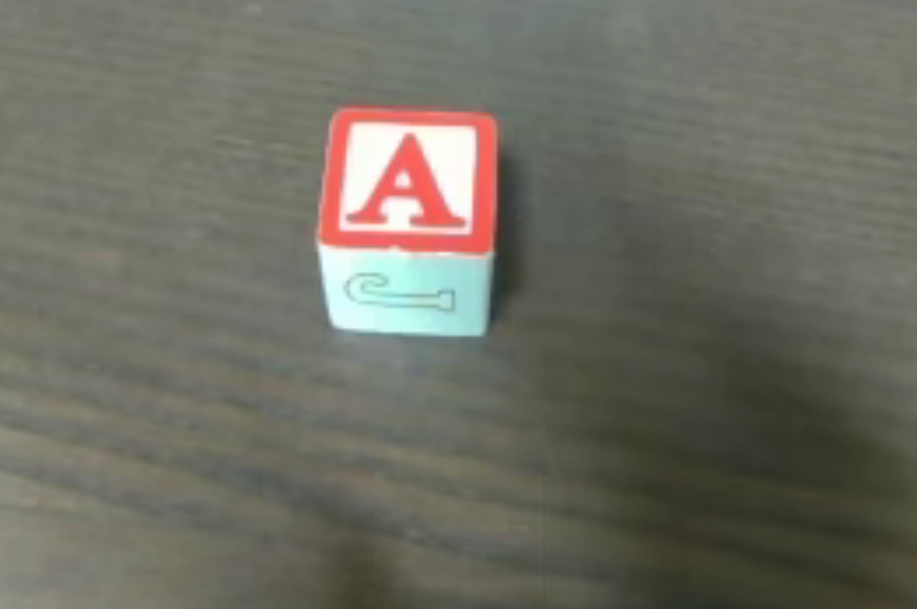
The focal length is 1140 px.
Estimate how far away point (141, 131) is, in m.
0.239
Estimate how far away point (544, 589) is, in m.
0.192
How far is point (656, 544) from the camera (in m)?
0.197
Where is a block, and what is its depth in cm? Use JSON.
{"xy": [404, 225], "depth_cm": 19.3}
